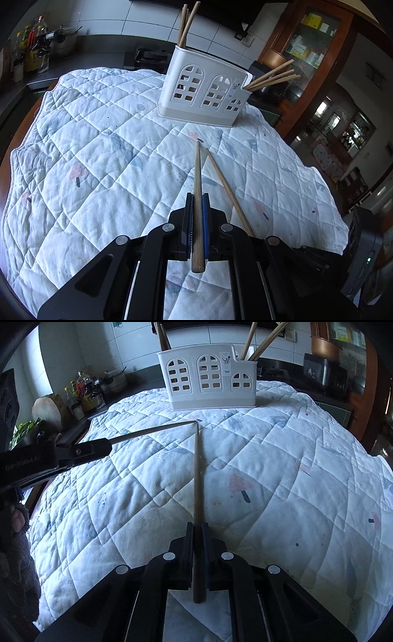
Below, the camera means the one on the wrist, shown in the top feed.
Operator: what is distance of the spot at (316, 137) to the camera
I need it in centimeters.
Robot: 357.0 cm.
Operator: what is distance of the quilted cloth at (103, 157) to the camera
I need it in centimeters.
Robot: 17.9 cm.
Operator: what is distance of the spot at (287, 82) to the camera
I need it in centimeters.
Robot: 86.5 cm.
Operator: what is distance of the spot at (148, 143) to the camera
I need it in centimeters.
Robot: 23.0 cm.
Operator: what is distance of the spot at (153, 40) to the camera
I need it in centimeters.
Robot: 73.5 cm.
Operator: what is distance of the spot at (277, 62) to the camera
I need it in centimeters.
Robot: 79.4 cm.
